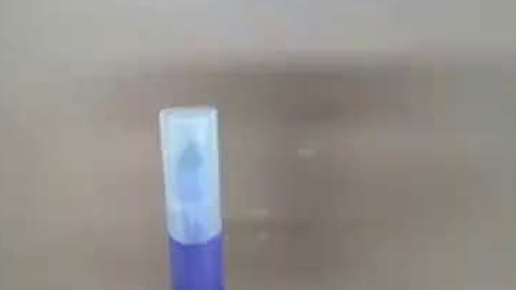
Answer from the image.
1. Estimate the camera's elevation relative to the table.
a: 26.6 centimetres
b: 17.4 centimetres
a
